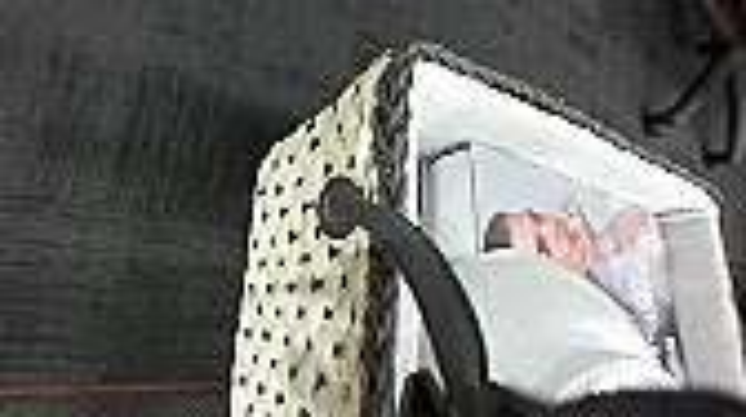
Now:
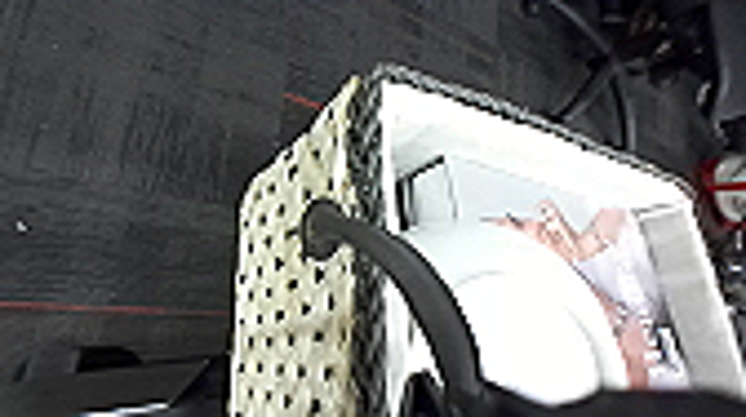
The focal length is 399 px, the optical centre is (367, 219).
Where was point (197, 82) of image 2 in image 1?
[233, 52]
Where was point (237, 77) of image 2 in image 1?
[288, 48]
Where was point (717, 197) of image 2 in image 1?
out of view
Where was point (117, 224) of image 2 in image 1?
[113, 262]
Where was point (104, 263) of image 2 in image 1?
[91, 322]
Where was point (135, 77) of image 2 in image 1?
[143, 41]
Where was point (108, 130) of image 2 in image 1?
[101, 121]
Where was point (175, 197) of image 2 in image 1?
[197, 221]
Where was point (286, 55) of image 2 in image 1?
[353, 19]
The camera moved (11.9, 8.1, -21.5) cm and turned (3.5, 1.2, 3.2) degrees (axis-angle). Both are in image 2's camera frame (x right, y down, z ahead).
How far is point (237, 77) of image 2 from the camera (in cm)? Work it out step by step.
Same point in image 1: (288, 48)
Lens distortion: small
With the camera's turn undone = (288, 48) rotated by (-3.5, -1.2, -3.2) degrees = (273, 80)
Parallax in x = 273 - 237 = 36 px
Pixels from centre = 273 - 367 = -94 px
Depth = (focal length × move right - pixels from centre × move ahead) / parallax = (399 × 11.9 - (-94) × (-21.5)) / 36 = (4748.1 - 2021) / 36 = 2727.1 / 36 = 75.8 cm
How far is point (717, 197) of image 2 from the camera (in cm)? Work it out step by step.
Same point in image 1: out of view, so can't triangulate
Depth by eye ≈ 191.8 cm
